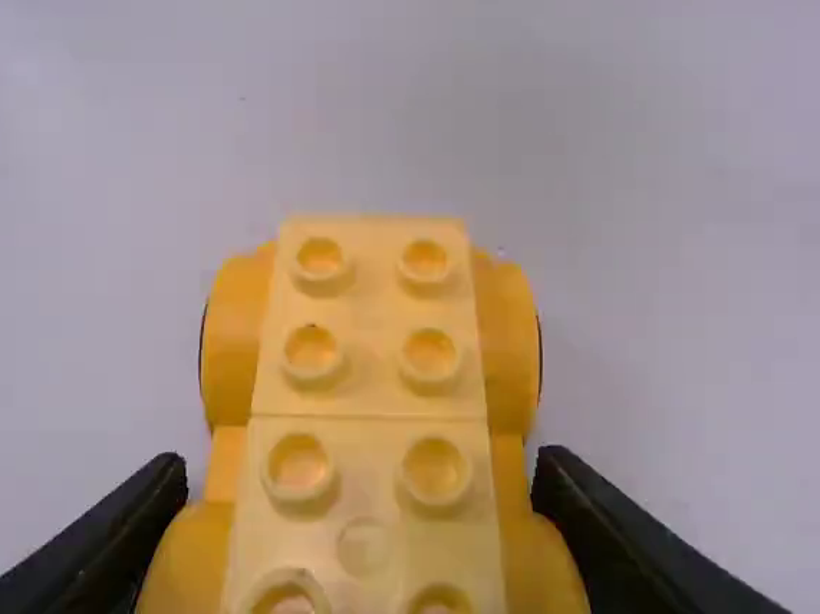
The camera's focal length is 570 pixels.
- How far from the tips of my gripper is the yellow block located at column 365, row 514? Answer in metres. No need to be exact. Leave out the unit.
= 0.03
